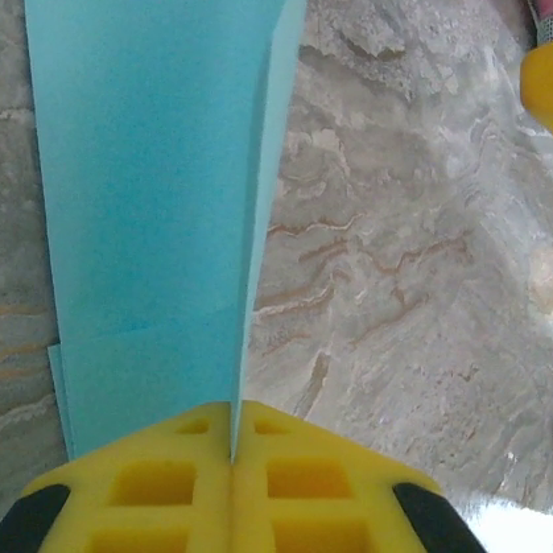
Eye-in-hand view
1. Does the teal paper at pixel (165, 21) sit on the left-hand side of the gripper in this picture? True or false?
True
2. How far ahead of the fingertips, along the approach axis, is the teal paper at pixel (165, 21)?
6cm
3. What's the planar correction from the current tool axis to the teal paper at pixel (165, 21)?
Left 2cm, up 6cm
